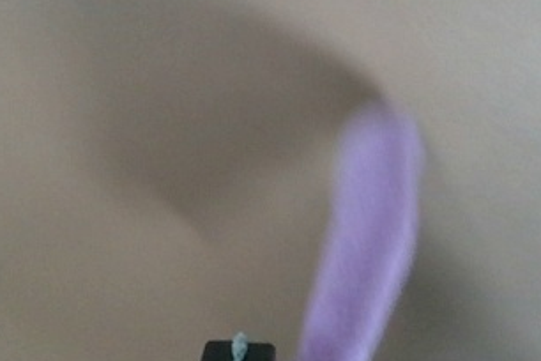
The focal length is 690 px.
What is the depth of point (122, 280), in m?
0.494
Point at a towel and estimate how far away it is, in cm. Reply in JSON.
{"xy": [361, 248], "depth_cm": 45.1}
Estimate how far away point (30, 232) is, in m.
0.486
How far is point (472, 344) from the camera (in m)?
0.490
